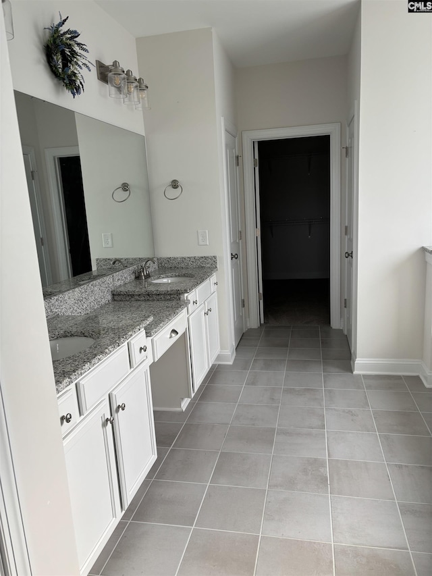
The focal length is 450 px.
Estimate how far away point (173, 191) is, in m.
3.719
